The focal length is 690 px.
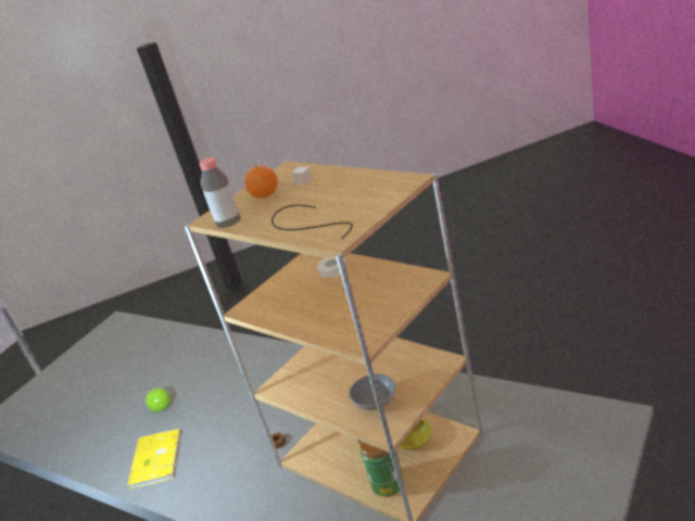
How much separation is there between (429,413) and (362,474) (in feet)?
0.815

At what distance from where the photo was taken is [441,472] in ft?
5.242

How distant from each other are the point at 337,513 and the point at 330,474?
0.110 meters

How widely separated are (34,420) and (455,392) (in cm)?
132.1

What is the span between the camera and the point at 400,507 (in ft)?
5.052

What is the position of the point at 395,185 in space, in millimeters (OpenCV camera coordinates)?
(95, -148, 1345)

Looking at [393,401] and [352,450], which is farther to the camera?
[352,450]

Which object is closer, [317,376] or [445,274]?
[445,274]

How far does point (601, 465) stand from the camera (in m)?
1.530

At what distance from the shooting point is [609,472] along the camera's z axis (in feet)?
4.946

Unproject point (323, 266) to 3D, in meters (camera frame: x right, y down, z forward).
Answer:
(-0.056, 0.014, 1.569)

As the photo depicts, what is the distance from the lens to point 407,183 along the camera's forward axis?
4.386ft

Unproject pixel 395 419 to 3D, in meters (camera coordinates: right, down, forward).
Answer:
(0.102, 0.336, 1.451)

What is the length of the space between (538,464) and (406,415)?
0.359 metres

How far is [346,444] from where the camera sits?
5.723ft

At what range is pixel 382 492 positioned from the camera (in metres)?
1.561

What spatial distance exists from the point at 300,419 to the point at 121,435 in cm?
54.6

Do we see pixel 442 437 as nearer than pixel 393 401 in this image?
No

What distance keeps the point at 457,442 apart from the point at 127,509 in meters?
0.767

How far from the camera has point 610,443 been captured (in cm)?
157.5

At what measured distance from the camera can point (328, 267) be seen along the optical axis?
1559mm
